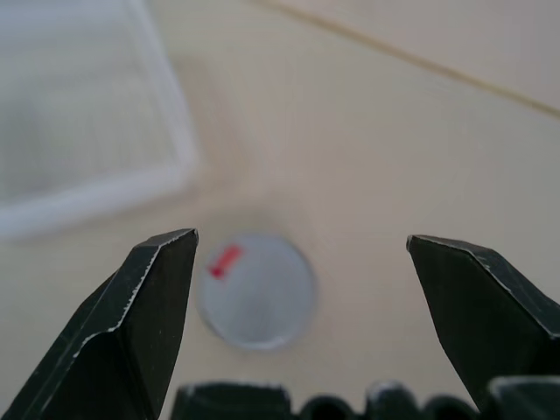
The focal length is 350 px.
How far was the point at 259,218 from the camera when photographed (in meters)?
0.167

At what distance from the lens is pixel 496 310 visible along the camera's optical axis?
67mm

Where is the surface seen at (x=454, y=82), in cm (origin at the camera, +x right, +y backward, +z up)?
(12.9, -24.6, 9.2)

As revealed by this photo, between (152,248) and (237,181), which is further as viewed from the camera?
(237,181)

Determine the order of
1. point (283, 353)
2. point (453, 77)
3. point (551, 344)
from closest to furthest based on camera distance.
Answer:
point (551, 344) → point (283, 353) → point (453, 77)

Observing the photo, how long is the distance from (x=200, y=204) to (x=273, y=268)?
0.158 ft

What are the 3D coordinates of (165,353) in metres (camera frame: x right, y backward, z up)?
(-0.024, -0.075, -0.032)

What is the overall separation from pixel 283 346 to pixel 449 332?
0.215ft

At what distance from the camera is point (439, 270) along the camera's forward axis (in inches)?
3.40

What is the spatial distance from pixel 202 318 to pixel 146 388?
74mm

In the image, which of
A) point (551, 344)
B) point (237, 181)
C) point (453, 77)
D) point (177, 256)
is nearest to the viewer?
point (551, 344)

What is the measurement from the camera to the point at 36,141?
17.9cm

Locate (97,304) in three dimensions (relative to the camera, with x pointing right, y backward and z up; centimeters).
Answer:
(-3.2, -6.1, -1.7)

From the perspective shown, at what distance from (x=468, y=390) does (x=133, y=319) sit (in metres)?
0.072

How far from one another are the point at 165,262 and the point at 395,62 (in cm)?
23.5

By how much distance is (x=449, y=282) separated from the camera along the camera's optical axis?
0.082 metres

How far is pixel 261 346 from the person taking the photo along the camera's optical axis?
13.1 cm

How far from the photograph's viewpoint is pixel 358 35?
10.16 inches

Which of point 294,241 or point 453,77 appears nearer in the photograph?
point 294,241

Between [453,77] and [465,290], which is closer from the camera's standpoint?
[465,290]

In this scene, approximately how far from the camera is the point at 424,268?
0.309 ft

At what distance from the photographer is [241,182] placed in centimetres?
17.7
